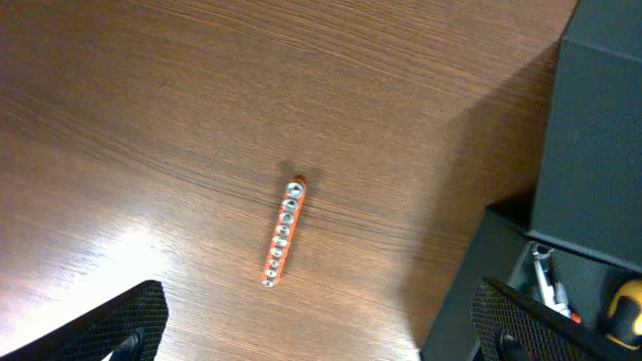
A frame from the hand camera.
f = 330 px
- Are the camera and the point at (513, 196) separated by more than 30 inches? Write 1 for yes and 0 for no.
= 0
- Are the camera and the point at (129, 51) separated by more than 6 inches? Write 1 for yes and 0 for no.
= 1
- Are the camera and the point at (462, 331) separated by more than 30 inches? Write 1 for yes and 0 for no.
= 0
